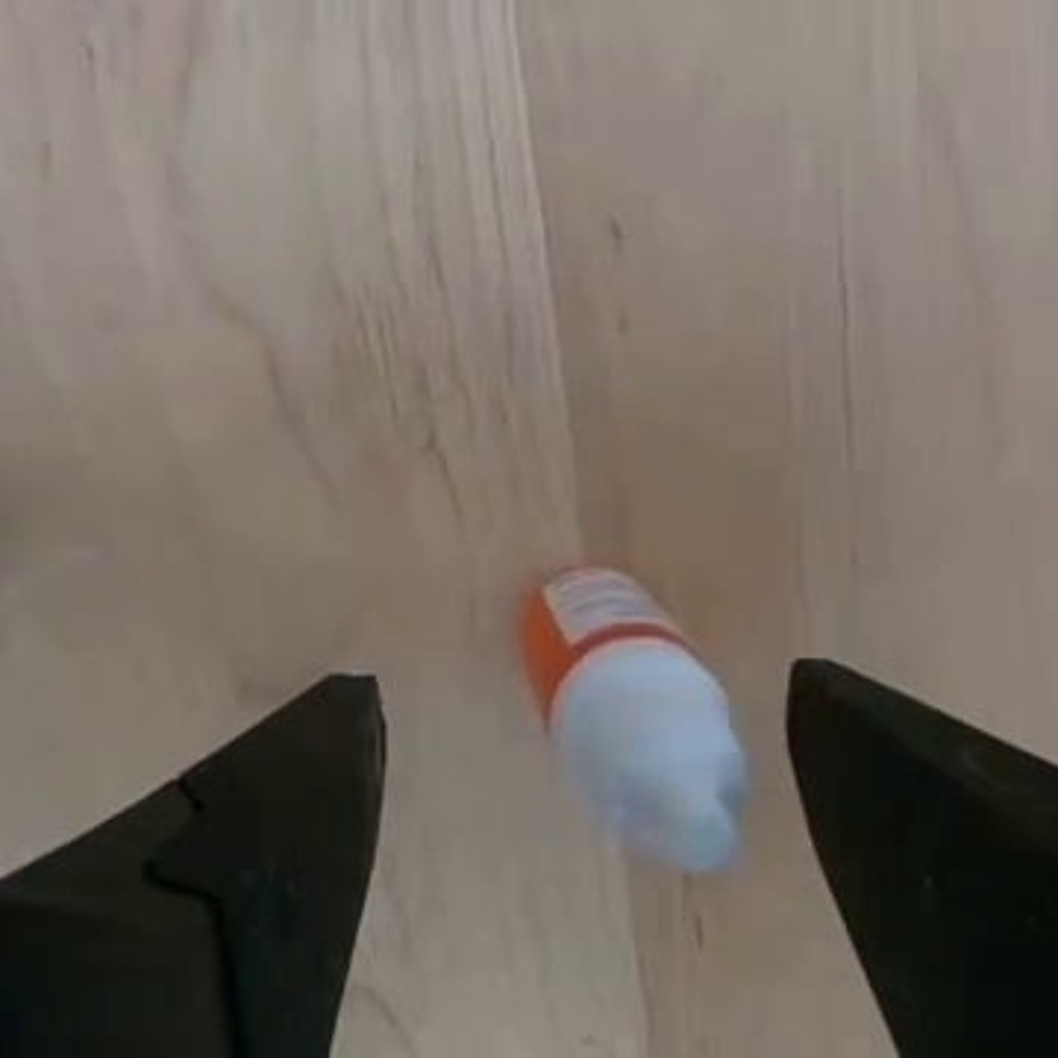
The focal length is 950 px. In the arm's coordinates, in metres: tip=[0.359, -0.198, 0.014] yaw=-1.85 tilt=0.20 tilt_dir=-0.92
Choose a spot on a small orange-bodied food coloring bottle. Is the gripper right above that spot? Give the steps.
Small orange-bodied food coloring bottle: pixel (627, 709)
Spot straight below the gripper: (593, 695)
Gap right in the picture ≈ -0.002 m
Gap up in the picture ≈ 0.008 m
Picture right, in the arm's axes = (cos(yaw), sin(yaw)) = (cos(-1.85), sin(-1.85)) = (-0.276, -0.961)
Picture up, in the arm's axes = (-sin(yaw), cos(yaw)) = (0.961, -0.276)
Move = gap right · picture right + gap up · picture up = -0.002 · (-0.276, -0.961) + 0.008 · (0.961, -0.276) = (0.008, 0.000) m
Target = tip + move = (0.359, -0.198) + (0.008, 0.000) = (0.367, -0.198) m
Length of the move = √(0.008² + 0.000²) = 0.008 m
Lined up (within 0.02 m)? 0.008 < 0.02, so yes
